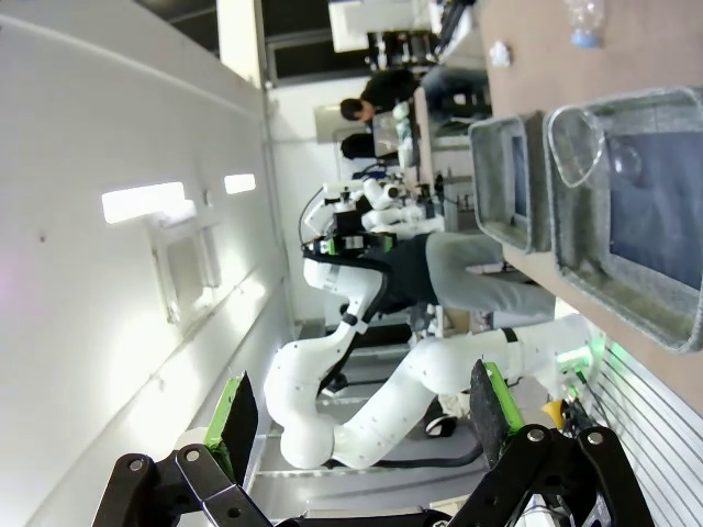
In the actual world, the surface at <252, 312> is how far from the surface at <347, 15> in feet? Answer in JSON.

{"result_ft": 13.4}

I'm wondering how far the surface at <63, 249> is from the surface at <620, 289>. In feet, please. Answer in JSON.

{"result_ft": 7.3}

The surface at <620, 289> — depth in feet? Answer in JSON.

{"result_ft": 1.4}

Distance from camera: which is greater, the surface at <212, 209> or the surface at <347, 15>? Answer in JSON.

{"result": "surface at <347, 15>"}

What depth would a depth sensor at the camera report for the surface at <325, 27> in feet? Answer in JSON.

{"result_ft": 19.2}

